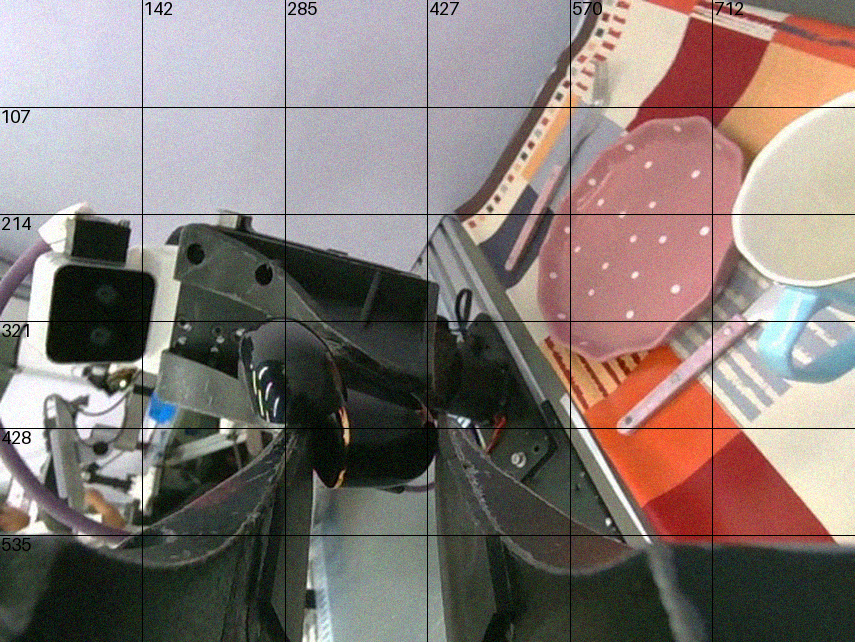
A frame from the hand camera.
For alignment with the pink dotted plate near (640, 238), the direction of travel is right.
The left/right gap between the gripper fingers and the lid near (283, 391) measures 23 mm to the left.
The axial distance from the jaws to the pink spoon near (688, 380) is 148 mm.
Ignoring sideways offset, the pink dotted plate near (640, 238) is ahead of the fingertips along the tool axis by 273 mm.
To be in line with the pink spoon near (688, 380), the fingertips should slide 204 mm to the right.
